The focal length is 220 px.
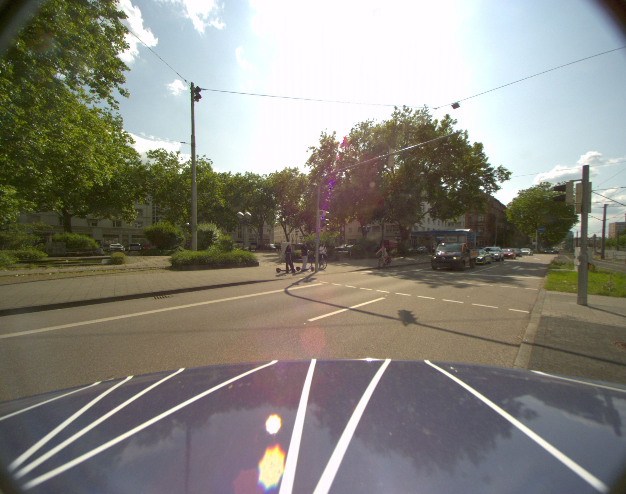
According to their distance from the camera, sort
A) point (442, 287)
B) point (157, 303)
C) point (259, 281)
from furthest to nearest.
point (259, 281)
point (442, 287)
point (157, 303)

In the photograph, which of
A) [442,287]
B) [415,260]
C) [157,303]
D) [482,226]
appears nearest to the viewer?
[157,303]

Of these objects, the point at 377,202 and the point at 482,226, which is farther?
the point at 482,226

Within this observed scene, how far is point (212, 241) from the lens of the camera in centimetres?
1906

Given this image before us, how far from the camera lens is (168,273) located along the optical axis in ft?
38.4

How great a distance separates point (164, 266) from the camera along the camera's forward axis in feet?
47.3

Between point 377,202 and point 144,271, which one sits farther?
point 377,202

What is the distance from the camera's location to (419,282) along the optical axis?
33.6 feet

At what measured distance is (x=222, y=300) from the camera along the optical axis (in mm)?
6967

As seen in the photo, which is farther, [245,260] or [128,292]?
[245,260]

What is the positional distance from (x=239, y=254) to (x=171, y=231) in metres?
16.2

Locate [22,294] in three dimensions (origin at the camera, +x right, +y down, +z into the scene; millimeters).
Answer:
(-9260, 1415, 6968)

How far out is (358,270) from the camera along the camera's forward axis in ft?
48.6

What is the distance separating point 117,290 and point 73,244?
70.8ft

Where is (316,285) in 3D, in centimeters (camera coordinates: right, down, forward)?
(9, 156, 960)

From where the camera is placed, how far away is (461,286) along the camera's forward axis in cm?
923

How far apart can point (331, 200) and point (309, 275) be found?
90.0 feet

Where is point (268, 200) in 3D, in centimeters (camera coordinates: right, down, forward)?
(-1095, -1160, 5240)

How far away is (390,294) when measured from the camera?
775 centimetres

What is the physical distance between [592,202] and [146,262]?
23087 mm

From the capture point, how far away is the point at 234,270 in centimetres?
1342

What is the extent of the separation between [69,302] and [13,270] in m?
9.76

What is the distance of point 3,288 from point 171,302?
6158mm
